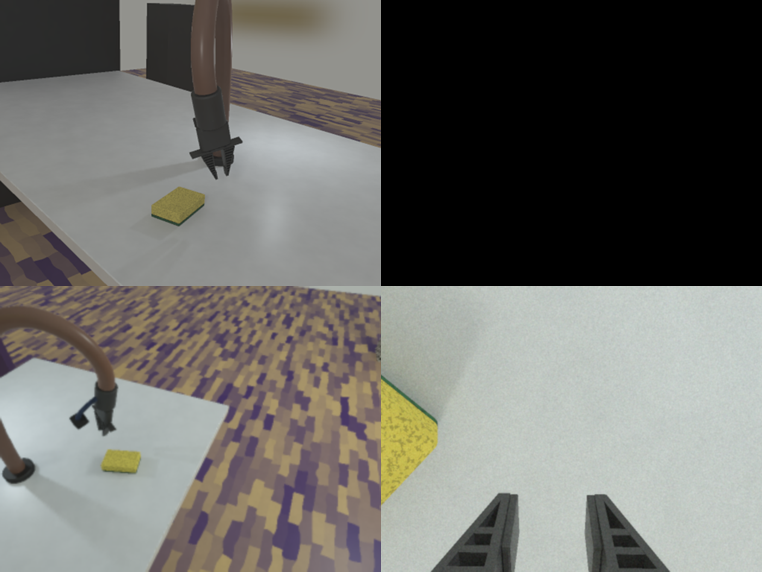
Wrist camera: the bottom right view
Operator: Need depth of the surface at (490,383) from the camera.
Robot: 171 mm
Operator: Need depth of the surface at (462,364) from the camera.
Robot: 165 mm
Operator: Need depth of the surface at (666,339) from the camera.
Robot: 193 mm
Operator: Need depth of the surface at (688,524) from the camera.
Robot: 230 mm
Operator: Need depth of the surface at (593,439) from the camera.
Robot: 195 mm
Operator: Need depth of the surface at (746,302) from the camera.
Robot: 201 mm
